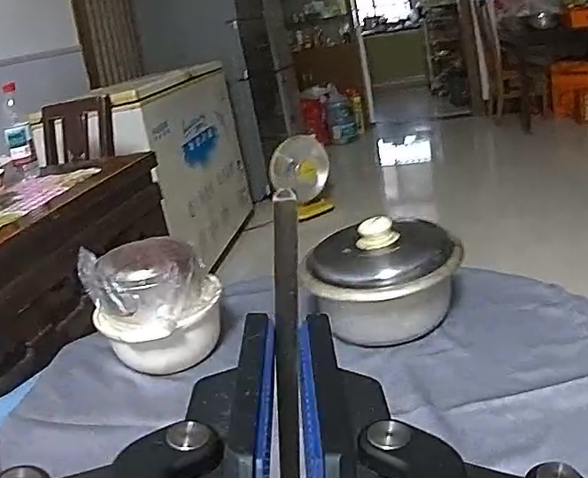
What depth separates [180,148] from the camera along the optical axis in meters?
2.20

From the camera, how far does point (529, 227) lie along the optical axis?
7.646ft

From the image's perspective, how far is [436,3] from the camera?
456.6cm

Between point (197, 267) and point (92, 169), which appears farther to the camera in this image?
point (92, 169)

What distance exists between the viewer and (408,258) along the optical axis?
0.67 metres

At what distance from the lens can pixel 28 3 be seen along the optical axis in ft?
7.01

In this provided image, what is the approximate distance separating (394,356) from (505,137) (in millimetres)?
3512

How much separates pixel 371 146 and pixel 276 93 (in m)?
0.93

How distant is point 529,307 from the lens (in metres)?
0.70

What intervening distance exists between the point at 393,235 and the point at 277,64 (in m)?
3.36

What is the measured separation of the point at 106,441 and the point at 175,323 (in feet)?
0.57

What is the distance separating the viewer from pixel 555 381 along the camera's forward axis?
55.4 cm

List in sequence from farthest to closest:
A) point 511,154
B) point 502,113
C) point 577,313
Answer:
point 502,113 → point 511,154 → point 577,313

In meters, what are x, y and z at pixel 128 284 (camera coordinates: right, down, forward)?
(-0.208, 0.060, 0.668)

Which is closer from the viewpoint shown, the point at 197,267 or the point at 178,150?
the point at 197,267

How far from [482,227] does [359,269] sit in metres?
1.95

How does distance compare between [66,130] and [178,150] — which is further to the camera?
[178,150]

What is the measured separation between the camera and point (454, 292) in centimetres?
78.6

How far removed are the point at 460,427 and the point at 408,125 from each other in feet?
14.06

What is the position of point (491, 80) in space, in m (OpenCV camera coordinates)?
(1.755, -1.367, 4.425)

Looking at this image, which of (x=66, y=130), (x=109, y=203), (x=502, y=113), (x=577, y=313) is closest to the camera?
(x=577, y=313)

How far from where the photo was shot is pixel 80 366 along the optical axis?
760 mm

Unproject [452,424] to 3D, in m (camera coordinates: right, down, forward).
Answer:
(0.167, 0.199, 0.539)
